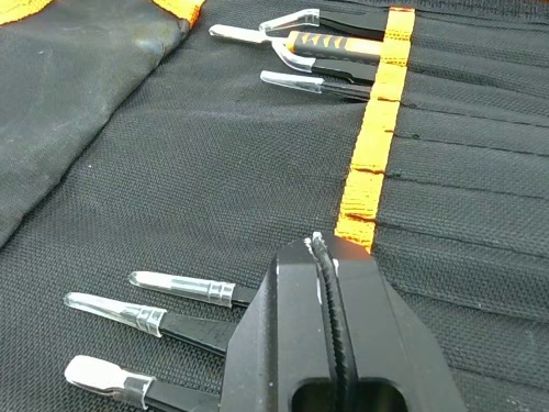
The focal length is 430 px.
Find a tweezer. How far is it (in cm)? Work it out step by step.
Location: (361, 24)
Opposite edges: (265, 21), (386, 25)
Size in the image = √((386 - 265)² + (25 - 21)²) = 121 px
True size ≈ 5.0 cm
Distance from the camera = focal length × true size / size in the image = 430 × 5.0 / 121 = 17.8 cm
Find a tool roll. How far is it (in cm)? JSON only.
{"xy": [104, 141], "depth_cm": 15.0}
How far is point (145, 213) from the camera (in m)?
0.13
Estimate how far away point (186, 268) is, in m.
0.12
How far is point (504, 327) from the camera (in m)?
0.10
